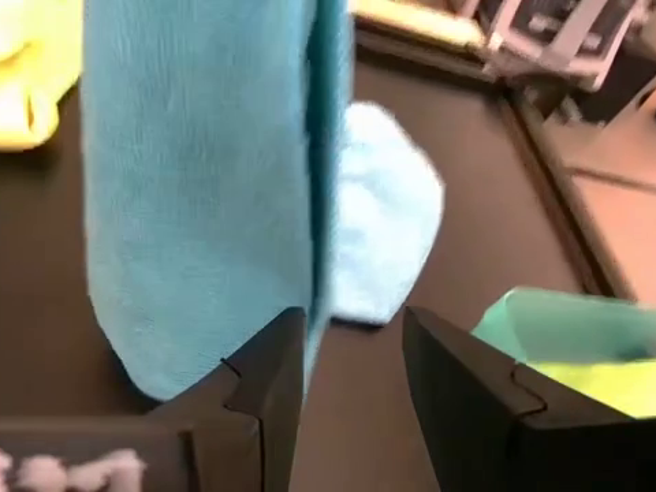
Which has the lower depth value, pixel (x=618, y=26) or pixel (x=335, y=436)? Pixel (x=335, y=436)
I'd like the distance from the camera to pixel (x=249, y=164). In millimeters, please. 118mm
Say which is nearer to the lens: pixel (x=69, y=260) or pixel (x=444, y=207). Pixel (x=69, y=260)
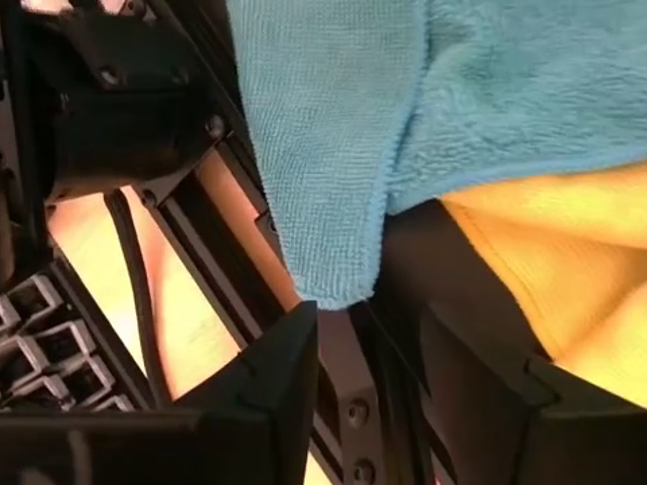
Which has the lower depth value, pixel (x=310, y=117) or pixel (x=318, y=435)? Pixel (x=310, y=117)
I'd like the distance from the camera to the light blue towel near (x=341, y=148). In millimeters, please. 134mm
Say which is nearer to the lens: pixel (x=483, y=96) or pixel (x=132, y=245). Pixel (x=483, y=96)
